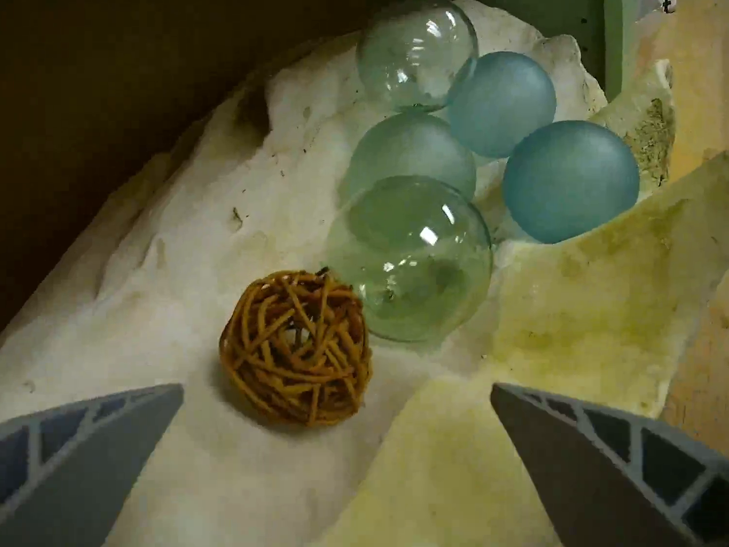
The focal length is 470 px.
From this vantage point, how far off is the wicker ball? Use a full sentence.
The distance between the lens and the wicker ball is 21.7 cm.
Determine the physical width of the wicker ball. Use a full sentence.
The physical width of the wicker ball comes out to 7.2 cm.
